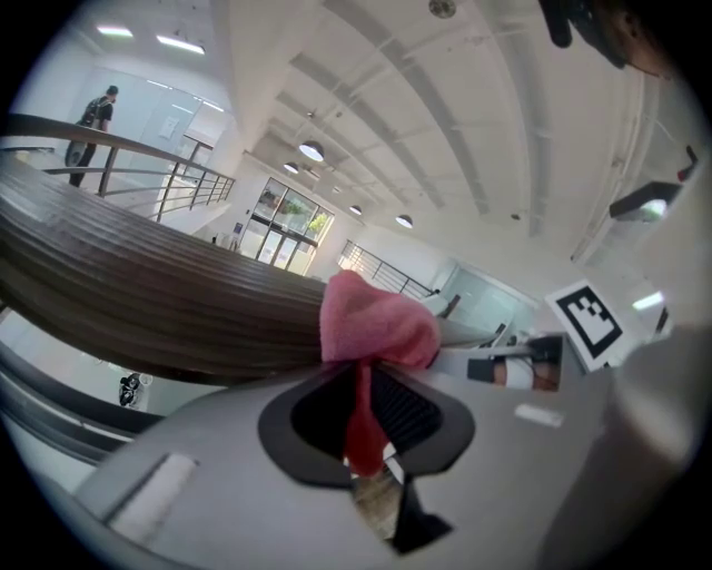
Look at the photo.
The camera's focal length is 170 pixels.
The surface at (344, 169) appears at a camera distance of 5.52 m.
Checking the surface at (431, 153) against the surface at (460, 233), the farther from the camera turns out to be the surface at (460, 233).
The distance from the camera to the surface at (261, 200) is 5.70 m.
